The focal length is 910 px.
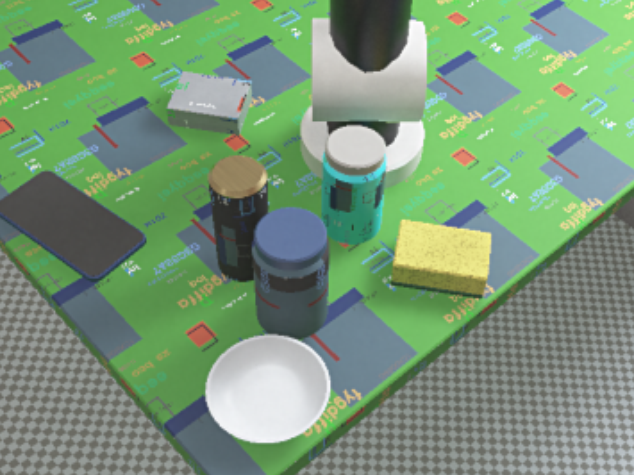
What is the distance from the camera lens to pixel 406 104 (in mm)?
924

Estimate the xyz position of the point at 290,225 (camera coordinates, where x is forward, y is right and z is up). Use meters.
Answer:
(0.810, -0.023, 0.010)

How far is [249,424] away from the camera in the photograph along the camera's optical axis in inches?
32.28

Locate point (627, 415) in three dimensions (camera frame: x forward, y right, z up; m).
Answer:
(1.739, 0.610, -0.350)

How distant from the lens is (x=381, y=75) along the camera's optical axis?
2.981 ft

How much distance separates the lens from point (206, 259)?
94.3 centimetres

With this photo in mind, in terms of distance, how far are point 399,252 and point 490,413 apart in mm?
932

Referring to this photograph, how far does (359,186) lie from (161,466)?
0.973 m

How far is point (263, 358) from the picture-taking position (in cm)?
86.0

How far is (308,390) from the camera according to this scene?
0.841 meters

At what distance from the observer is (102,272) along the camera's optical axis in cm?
92.2

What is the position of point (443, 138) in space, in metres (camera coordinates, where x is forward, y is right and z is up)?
(1.062, 0.149, 0.117)

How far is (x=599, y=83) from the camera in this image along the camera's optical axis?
113.1cm

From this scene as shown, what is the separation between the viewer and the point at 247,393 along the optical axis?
840 millimetres

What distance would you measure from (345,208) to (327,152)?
6.3cm
